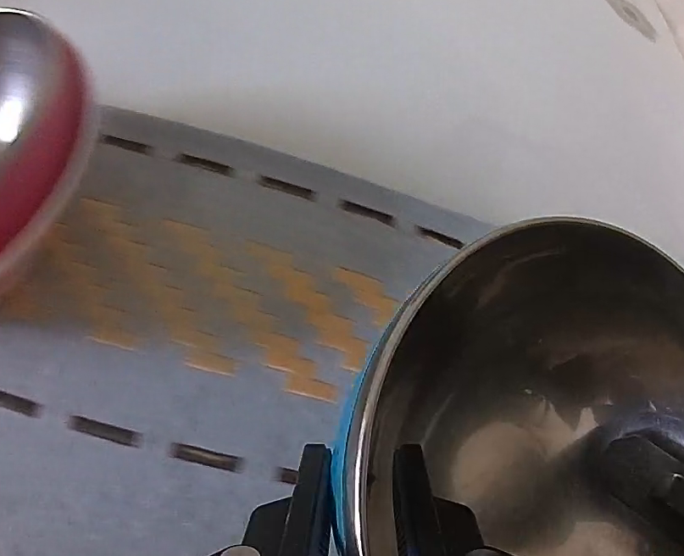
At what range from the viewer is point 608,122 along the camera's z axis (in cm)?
35.9

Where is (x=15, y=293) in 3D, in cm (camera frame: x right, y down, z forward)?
(-13.0, 0.3, 17.9)

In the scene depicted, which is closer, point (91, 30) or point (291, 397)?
point (291, 397)

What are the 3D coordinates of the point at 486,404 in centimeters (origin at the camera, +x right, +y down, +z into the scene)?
(3.8, 3.3, 13.1)

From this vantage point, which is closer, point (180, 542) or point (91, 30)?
point (180, 542)

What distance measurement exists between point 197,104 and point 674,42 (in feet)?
2.014

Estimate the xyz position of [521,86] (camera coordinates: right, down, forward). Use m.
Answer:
(0.125, -0.137, 0.336)

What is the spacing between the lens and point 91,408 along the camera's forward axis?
0.563 ft

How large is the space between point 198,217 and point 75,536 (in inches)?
5.41

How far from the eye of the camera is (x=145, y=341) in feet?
0.618

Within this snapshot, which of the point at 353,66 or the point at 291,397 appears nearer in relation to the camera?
the point at 291,397

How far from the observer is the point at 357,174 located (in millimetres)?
253

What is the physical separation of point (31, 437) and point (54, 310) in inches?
1.97

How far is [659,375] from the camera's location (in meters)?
0.123

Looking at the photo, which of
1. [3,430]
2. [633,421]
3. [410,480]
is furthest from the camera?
[3,430]

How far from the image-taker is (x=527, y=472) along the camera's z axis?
129mm

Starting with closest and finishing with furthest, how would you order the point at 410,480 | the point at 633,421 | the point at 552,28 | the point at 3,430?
the point at 410,480
the point at 633,421
the point at 3,430
the point at 552,28

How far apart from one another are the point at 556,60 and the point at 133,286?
1.180ft

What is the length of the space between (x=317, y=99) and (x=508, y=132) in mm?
122

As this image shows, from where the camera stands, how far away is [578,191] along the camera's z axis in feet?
1.002

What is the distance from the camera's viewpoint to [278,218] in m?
0.229

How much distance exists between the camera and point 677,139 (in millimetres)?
398

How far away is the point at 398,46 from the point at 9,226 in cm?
26.2
